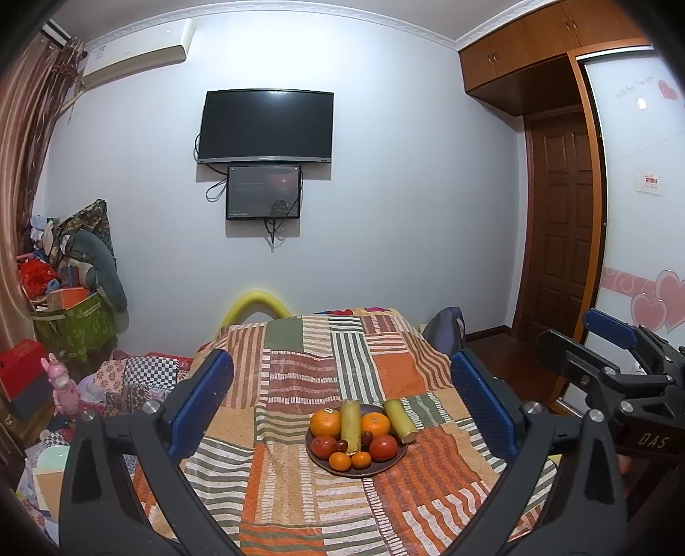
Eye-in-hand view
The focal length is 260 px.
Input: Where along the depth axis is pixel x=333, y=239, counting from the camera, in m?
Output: It's 1.50 m away.
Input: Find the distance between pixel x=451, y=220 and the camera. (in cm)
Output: About 169 cm.
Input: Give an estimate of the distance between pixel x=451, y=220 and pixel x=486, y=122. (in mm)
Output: Best guess: 947 mm.
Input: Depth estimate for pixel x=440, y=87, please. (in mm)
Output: Looks like 1452 mm.
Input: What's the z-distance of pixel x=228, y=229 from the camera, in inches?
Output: Maybe 52 in.
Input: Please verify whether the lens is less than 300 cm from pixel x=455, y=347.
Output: Yes
